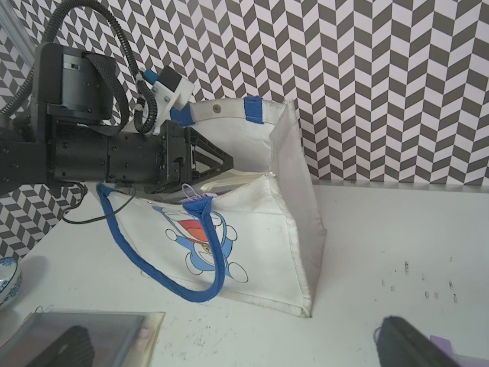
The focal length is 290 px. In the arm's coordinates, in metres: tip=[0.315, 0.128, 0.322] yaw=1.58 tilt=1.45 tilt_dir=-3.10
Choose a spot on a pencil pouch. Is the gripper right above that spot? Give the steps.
Pencil pouch: pixel (231, 180)
Going straight down, the gripper lands: below the image
Gap right in the image ≈ -0.014 m
Gap up in the image ≈ 0.212 m
Image right, in the arm's axes = (cos(yaw), sin(yaw)) = (cos(1.58), sin(1.58)) = (-0.009, 1.000)
Image up, in the arm's axes = (-sin(yaw), cos(yaw)) = (-1.000, -0.009)
Move = gap right × image right + gap up × image up = -0.014 × (-0.009, 1.000) + 0.212 × (-1.000, -0.009) = (-0.212, -0.016) m
Goal = tip + move = (0.315, 0.128) + (-0.212, -0.016) = (0.103, 0.112) m
Length of the move = √((-0.212)² + (-0.016)²) = 0.213 m
Lined up (within 0.02 m)? 0.213 ≥ 0.02, so no
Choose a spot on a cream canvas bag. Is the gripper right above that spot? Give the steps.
Cream canvas bag: pixel (274, 245)
Going straight down, the gripper lands: below the image
Gap right in the image ≈ 0.018 m
Gap up in the image ≈ 0.195 m
Image right, in the arm's axes = (cos(yaw), sin(yaw)) = (cos(1.58), sin(1.58)) = (-0.009, 1.000)
Image up, in the arm's axes = (-sin(yaw), cos(yaw)) = (-1.000, -0.009)
Move = gap right × image right + gap up × image up = 0.018 × (-0.009, 1.000) + 0.195 × (-1.000, -0.009) = (-0.195, 0.016) m
Goal = tip + move = (0.315, 0.128) + (-0.195, 0.016) = (0.120, 0.144) m
Length of the move = √((-0.195)² + 0.016²) = 0.196 m
Lined up (within 0.02 m)? 0.196 ≥ 0.02, so no
